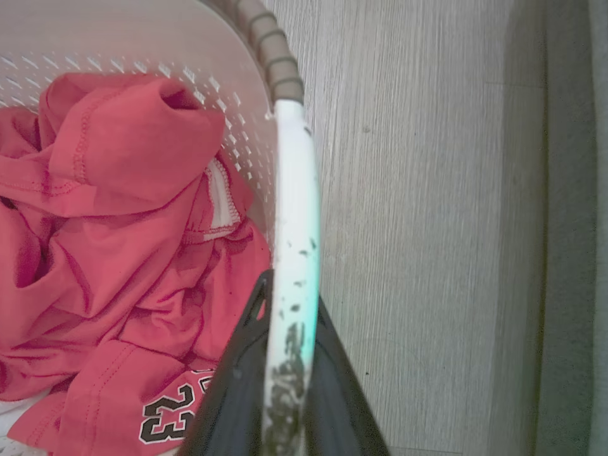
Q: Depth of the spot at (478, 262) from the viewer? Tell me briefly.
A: Roughly 278 millimeters from the viewpoint.
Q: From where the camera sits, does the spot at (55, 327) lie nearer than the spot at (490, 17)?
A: yes
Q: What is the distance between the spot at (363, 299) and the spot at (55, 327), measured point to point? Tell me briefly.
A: Close to 222 millimeters.
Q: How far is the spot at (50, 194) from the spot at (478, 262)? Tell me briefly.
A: ~314 millimeters
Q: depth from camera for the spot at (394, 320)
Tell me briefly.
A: It's about 273 millimeters away.
